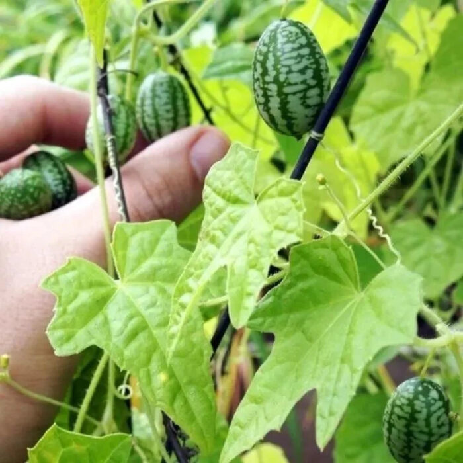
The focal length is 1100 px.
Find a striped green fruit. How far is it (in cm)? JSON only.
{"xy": [290, 77], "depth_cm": 28.9}
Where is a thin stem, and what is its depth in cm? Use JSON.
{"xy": [100, 162], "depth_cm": 33.1}
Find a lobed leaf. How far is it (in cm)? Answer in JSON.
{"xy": [136, 321], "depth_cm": 30.0}
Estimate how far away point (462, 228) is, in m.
0.429
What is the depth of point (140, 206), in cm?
35.7
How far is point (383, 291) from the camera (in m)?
0.268
